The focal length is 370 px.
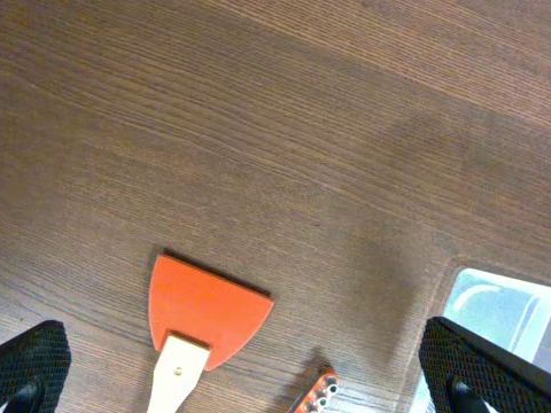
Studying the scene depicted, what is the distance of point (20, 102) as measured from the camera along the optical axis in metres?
0.276

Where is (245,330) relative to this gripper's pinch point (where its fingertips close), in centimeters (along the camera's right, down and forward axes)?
(-1.6, 6.4, 19.8)

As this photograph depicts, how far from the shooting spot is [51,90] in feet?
0.910

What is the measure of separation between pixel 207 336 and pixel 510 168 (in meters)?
0.276

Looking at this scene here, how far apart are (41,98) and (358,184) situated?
25.8 cm

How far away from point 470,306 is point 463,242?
0.053 m

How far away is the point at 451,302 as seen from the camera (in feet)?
1.023

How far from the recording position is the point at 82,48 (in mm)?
278

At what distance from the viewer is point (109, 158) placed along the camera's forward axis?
0.284m

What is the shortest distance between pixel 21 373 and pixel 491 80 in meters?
0.348

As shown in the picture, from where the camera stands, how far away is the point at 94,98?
28.0cm

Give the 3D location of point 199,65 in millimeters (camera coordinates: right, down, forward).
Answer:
(-60, -109, 286)

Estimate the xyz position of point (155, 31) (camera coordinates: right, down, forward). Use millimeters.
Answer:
(-93, -136, 282)

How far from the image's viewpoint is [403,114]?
300 millimetres

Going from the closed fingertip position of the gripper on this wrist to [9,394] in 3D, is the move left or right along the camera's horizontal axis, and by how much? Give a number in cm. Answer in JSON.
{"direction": "left", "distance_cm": 4.4}

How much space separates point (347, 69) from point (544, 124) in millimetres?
164

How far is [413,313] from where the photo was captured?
310 millimetres

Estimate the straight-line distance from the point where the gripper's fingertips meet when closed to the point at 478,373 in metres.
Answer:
0.052

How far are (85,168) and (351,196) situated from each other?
0.211 meters

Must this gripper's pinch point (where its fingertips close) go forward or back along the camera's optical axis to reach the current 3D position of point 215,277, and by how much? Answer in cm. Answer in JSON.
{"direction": "forward", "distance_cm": 19.5}

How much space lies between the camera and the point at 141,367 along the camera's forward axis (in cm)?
29.4

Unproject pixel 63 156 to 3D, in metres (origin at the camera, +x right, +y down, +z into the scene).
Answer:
(-0.167, -0.039, 0.281)
